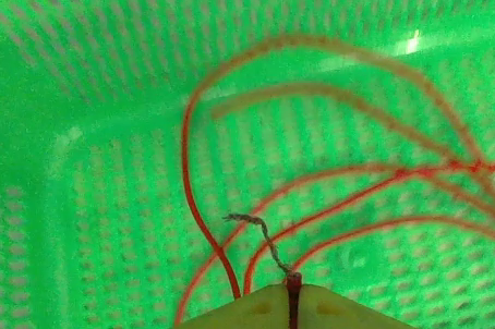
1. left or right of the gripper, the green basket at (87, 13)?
The side of the gripper that the green basket is on is the left.
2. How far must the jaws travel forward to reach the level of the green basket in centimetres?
To be level with the green basket, the gripper must still advance 10.3 centimetres.
